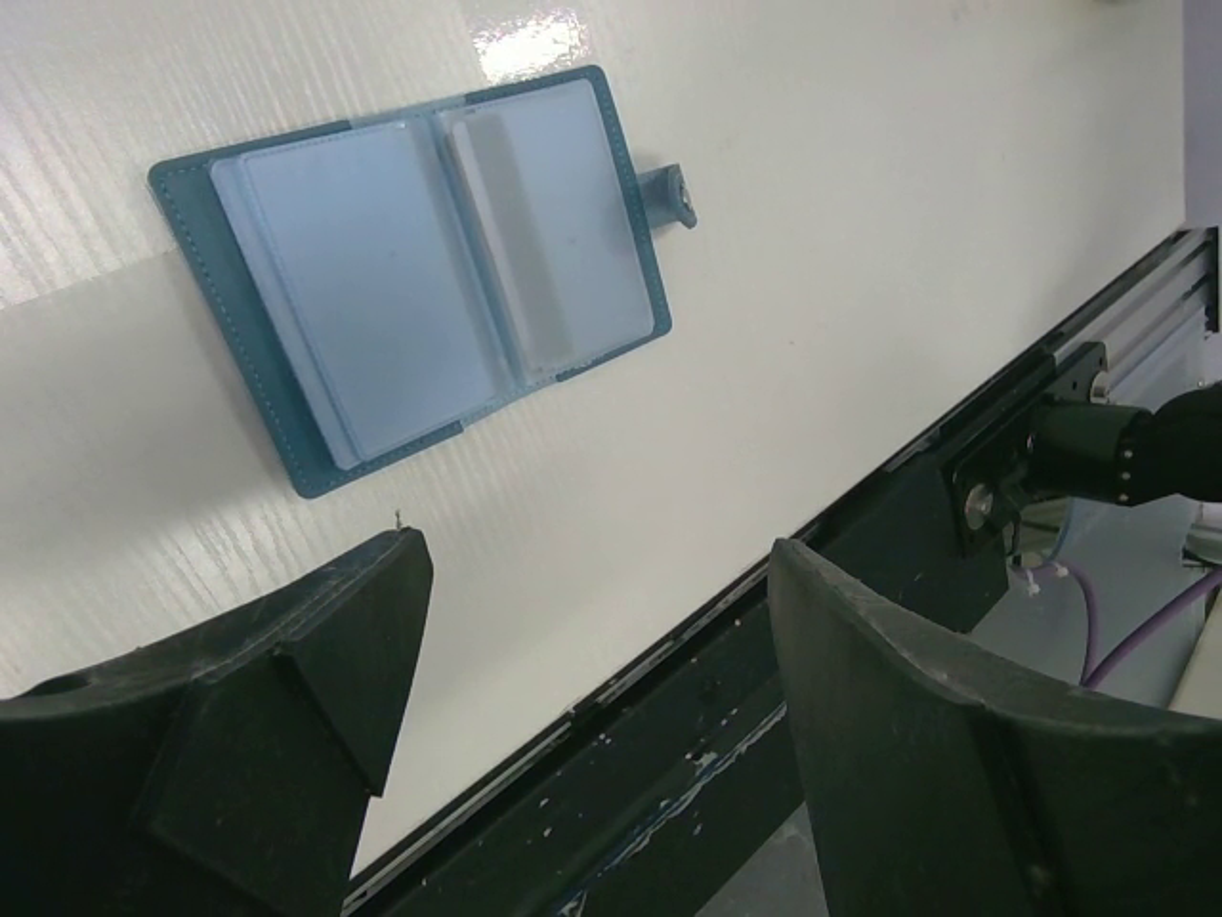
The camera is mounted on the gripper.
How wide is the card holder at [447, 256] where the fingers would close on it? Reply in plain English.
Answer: My estimate is 0.10m.
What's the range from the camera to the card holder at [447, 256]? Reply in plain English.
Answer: Estimated at 0.25m.
